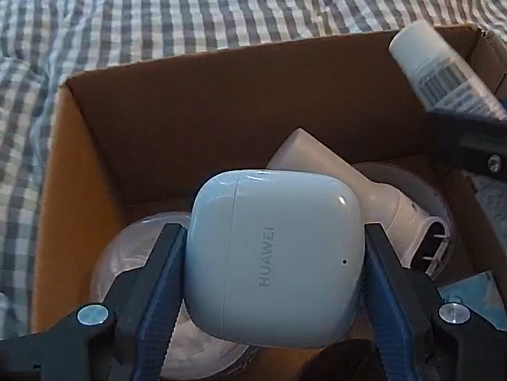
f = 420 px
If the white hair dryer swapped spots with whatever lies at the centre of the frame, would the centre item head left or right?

right

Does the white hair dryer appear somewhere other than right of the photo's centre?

no

